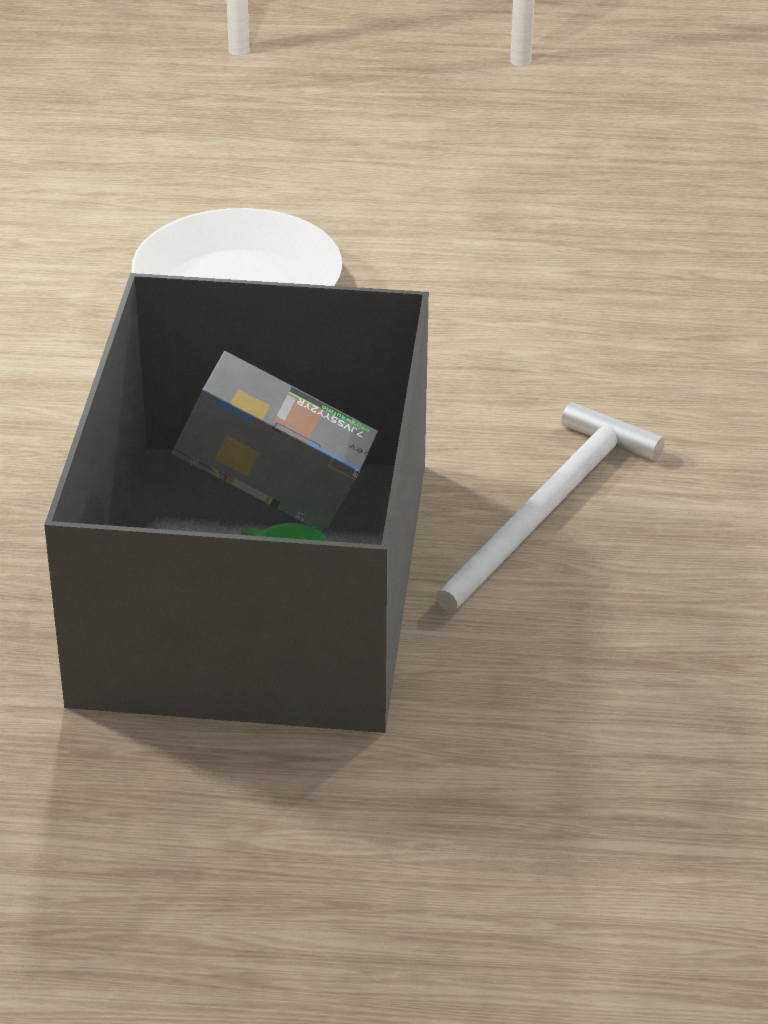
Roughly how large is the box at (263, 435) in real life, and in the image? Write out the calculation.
Real span ≈ 16.4 cm
Endpoints: (197, 401), (352, 482)
Span in pixels = √((352 − 197)² + (482 − 401)²) = 175 px
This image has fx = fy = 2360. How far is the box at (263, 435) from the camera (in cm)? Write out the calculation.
Distance from the camera = focal length × real span / span in pixels = 2360 × 16.4 / 175 = 221.2 cm
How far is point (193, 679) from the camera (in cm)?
215.0
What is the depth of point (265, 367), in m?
2.410
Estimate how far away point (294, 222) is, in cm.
277.0
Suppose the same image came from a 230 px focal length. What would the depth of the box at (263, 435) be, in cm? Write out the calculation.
Distance from the camera = focal length × real span / span in pixels = 230 × 16.4 / 175 = 21.6 cm
